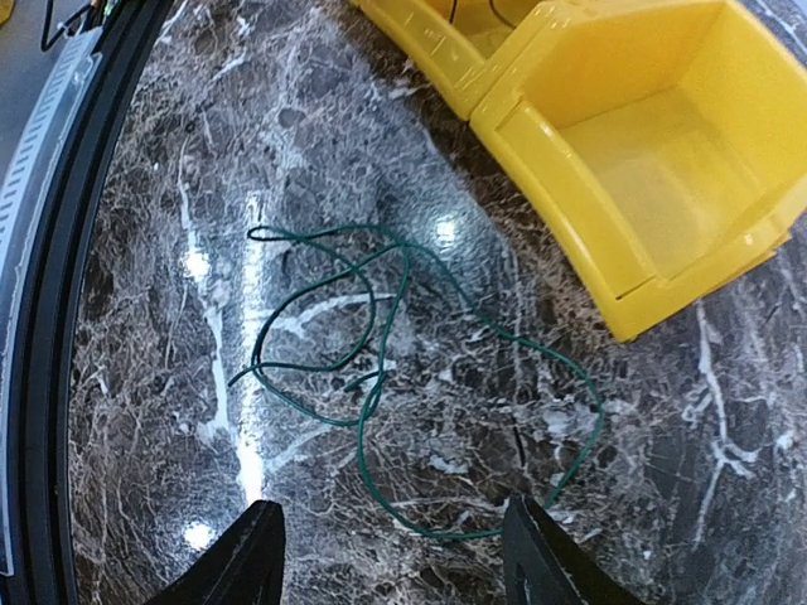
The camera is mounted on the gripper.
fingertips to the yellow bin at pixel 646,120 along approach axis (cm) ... 17.5
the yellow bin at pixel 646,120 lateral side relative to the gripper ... right
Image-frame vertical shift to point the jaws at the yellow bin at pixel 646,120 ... up
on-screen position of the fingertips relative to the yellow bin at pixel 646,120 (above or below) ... below
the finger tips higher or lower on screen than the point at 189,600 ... higher
